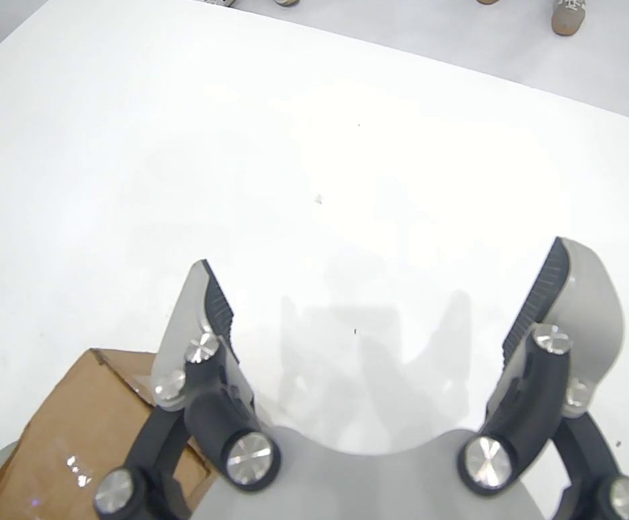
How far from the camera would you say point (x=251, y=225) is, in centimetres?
26.0
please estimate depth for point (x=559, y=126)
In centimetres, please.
23.8
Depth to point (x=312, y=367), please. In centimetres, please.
21.6
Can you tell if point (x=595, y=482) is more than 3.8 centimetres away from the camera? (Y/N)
Y.
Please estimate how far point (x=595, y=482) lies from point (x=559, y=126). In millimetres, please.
285
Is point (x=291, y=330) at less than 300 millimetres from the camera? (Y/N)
Y.
